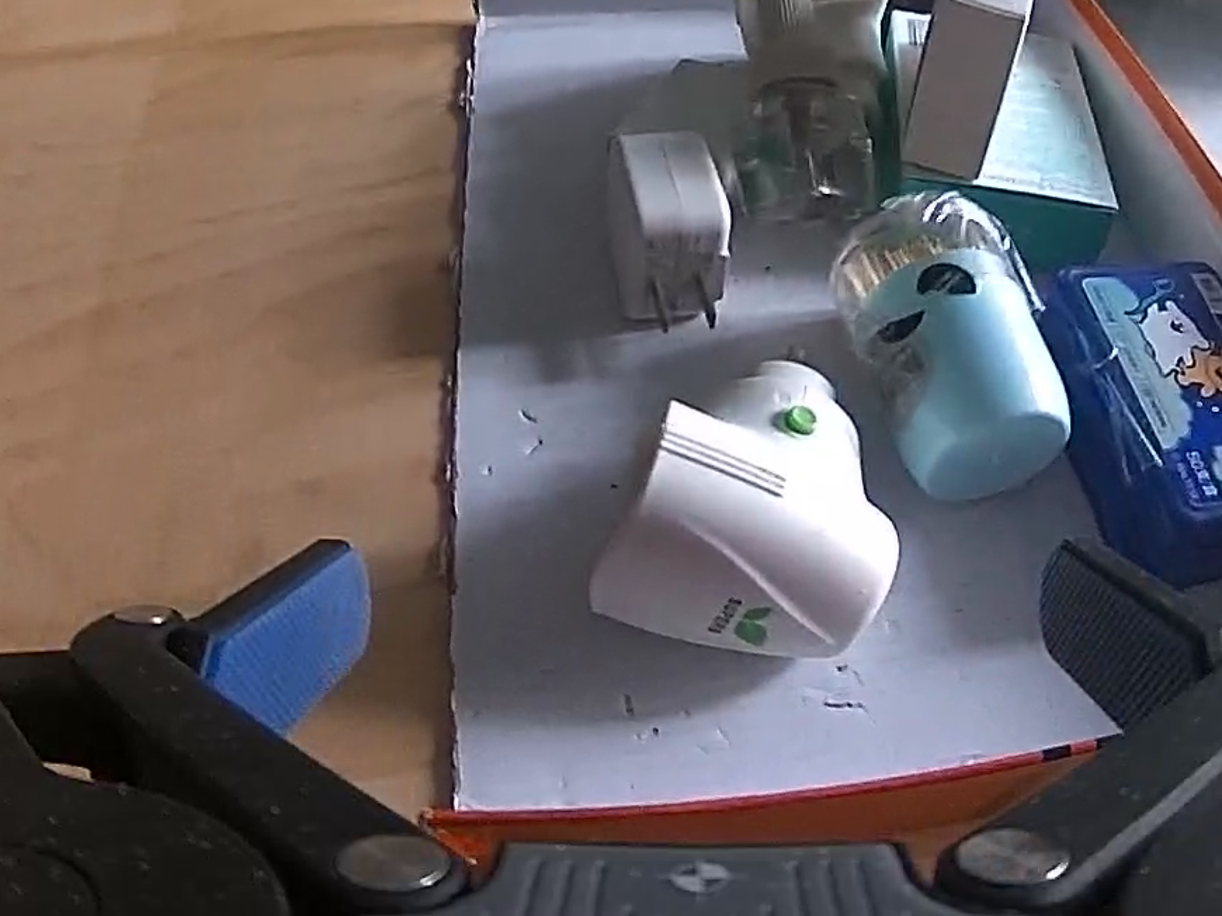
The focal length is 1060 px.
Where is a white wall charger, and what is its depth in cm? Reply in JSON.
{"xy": [667, 224], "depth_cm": 26.6}
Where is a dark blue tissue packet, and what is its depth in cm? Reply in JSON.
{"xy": [1191, 420], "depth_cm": 23.8}
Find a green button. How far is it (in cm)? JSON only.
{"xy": [797, 422], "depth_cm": 21.7}
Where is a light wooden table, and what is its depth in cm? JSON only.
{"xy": [54, 252], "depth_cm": 29.6}
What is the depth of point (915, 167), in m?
0.30
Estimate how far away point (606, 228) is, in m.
0.30
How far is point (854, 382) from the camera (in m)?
0.28
